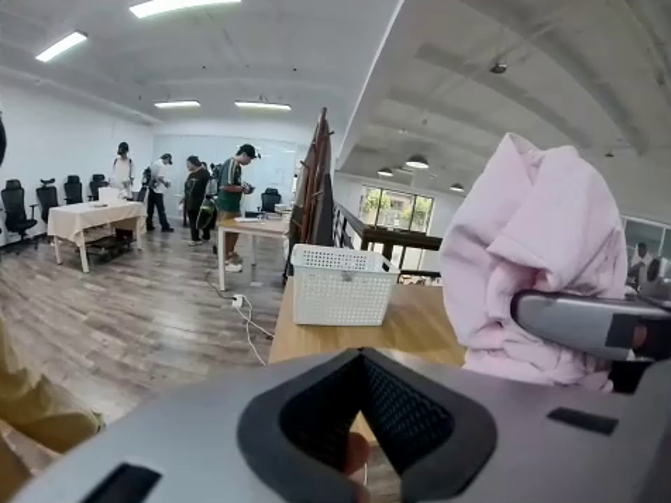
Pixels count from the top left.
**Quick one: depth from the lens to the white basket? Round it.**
Approximately 63 centimetres.

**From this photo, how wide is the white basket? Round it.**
Approximately 30 centimetres.

